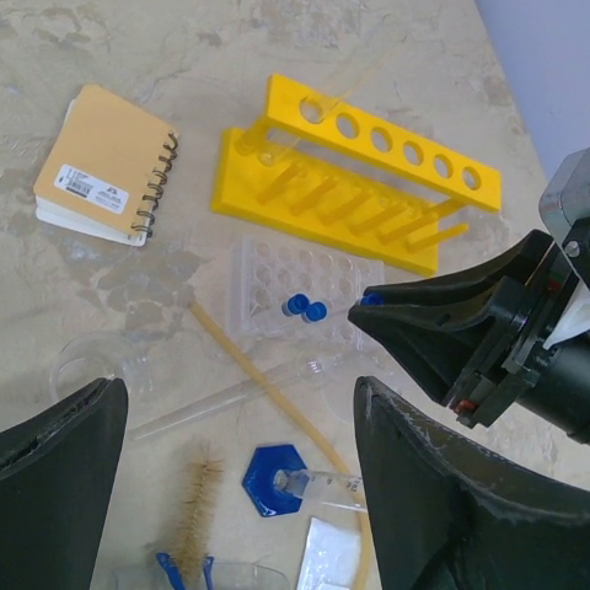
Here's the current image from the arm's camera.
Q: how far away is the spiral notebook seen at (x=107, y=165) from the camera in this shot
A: 15.4 in
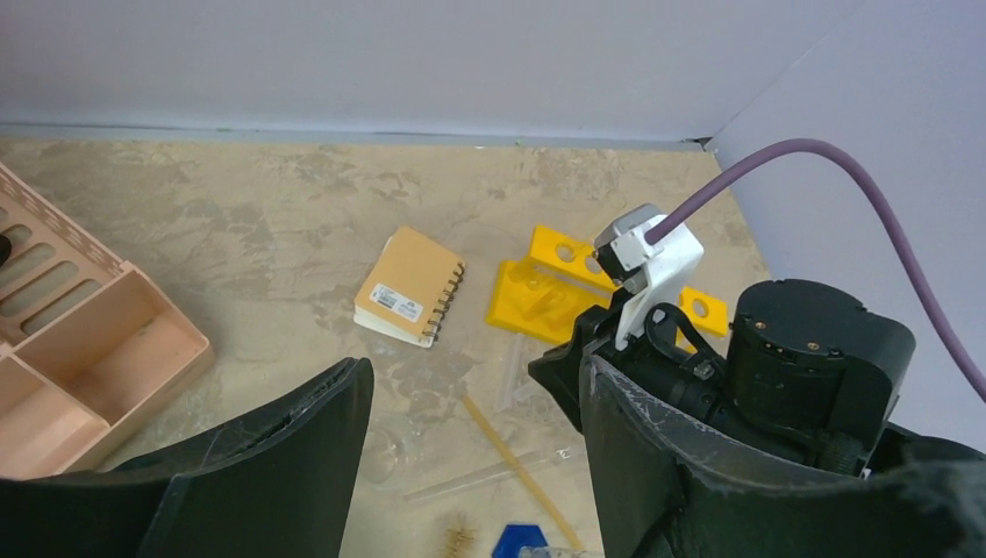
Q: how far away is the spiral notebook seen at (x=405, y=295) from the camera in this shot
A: 19.4 in
